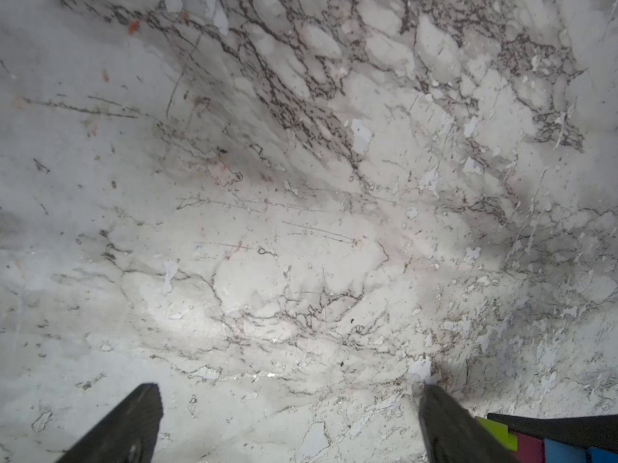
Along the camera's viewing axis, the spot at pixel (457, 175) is 20.3 centimeters out.
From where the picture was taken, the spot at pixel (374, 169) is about 17.6 centimeters away.
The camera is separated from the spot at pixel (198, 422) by 16.6 centimeters.
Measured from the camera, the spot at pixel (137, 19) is 11.3 centimeters away.
